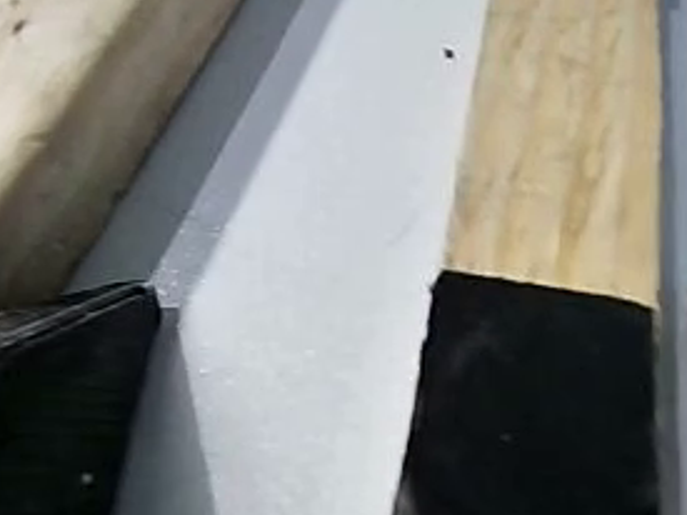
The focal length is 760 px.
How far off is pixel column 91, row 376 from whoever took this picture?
about 8.1 centimetres

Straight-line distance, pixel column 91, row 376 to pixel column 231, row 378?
about 2.2 centimetres

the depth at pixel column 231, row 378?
about 10.0 centimetres

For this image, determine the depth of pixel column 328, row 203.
about 11.2 centimetres

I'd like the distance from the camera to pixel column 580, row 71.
about 10.3 centimetres

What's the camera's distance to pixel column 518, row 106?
about 10.0 centimetres

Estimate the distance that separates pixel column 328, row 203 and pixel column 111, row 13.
about 3.8 centimetres

